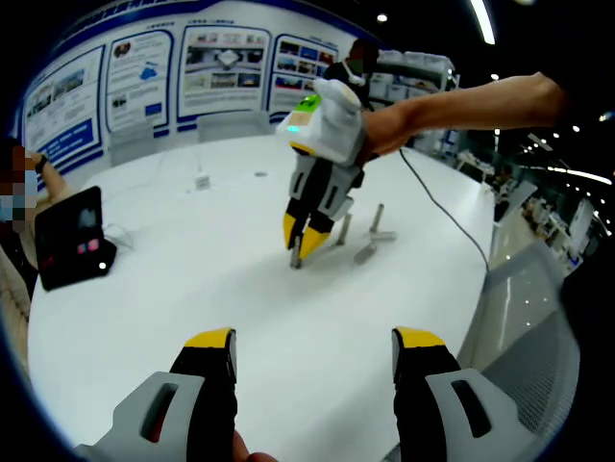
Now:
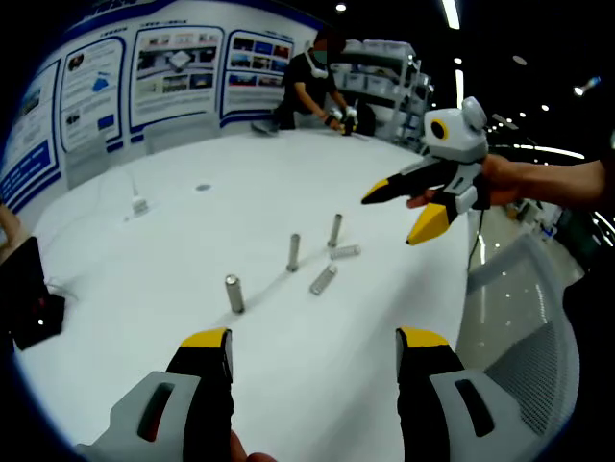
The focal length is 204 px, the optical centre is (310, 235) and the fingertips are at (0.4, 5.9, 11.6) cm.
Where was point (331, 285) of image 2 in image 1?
[371, 259]
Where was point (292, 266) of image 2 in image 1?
[341, 240]
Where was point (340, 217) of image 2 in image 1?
[382, 206]
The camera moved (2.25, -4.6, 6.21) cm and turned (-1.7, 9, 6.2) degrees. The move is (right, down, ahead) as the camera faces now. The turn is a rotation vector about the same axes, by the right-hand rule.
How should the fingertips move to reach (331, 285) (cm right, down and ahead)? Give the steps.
Same point in image 1: (371, 259)
Lens distortion: small
Without the rotation = (371, 259) rotated by (1.7, -9, -6.2) degrees = (339, 247)
Parallax in y = 247 - 285 = -38 px
Pixels from centre = 247 - 235 = 12 px
Depth = (focal length * move down - pixels from centre * move ahead) / parallax = (204 * (-4.6) - 12 * 6.21) / (-38) = (-938.4 - 74.52) / (-38) = -1012.92 / (-38) = 26.7 cm
Right of the camera = (x - centre x) * depth / focal length = (331 - 310) * 26.7 / 204 = 2.7 cm
Down from the camera = (y - centre y) * depth / focal length = (285 - 235) * 26.7 / 204 = 6.5 cm
From the fingertips = (right, down, depth) - fingertips = (2.7, 6.5, 26.7) - (0.4, 5.9, 11.6) = (2.3, 0.6, 15.1) cm
Between the fingers? no
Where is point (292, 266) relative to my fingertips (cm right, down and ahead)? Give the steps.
Same point in image 1: (341, 240)
Lens distortion: small
Without the rotation = (341, 240) rotated by (1.7, -9, -6.2) degrees = (309, 232)
Parallax in y = 232 - 266 = -34 px
Pixels from centre = 232 - 235 = -3 px
Depth = (focal length * move down - pixels from centre * move ahead) / parallax = (204 * (-4.6) - (-3) * 6.21) / (-34) = (-938.4 - (-18.63)) / (-34) = -919.77 / (-34) = 27.1 cm
Right of the camera = (x - centre x) * depth / focal length = (292 - 310) * 27.1 / 204 = -2.4 cm
Down from the camera = (y - centre y) * depth / focal length = (266 - 235) * 27.1 / 204 = 4.1 cm
From the fingertips = (right, down, depth) - fingertips = (-2.4, 4.1, 27.1) - (0.4, 5.9, 11.6) = (-2.8, -1.8, 15.5) cm
Between the fingers? no
